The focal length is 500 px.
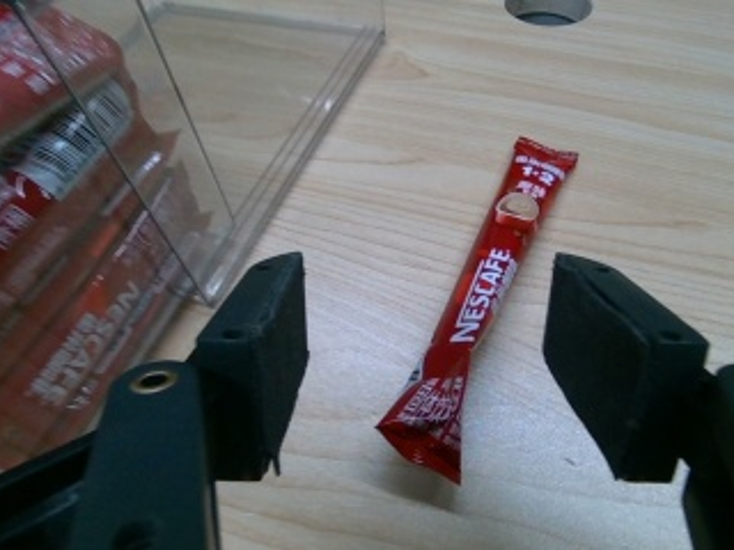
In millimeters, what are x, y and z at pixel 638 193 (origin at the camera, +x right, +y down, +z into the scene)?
(111, -33, 198)

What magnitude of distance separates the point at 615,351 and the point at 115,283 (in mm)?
131

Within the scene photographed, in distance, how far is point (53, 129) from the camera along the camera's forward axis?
0.385 feet

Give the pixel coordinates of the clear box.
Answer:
[202,147]

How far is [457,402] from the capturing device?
13.6 cm

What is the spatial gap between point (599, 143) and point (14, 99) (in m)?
0.211

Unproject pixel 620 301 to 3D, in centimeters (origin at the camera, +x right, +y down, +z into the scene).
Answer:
(4.2, 0.4, 8.1)

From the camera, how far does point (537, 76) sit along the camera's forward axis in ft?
0.818

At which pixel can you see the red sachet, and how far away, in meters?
(482, 308), 0.159 meters

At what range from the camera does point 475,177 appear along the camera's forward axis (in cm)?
21.1

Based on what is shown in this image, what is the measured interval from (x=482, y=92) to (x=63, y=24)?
18.4 cm

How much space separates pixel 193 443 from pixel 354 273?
0.425 ft

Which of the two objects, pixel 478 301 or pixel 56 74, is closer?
pixel 56 74

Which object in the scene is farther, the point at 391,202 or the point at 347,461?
the point at 391,202

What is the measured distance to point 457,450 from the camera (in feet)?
0.434

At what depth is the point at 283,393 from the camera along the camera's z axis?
0.088 meters

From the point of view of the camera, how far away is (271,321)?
8.1cm

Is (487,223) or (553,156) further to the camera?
(553,156)

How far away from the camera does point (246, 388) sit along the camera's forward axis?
75 mm
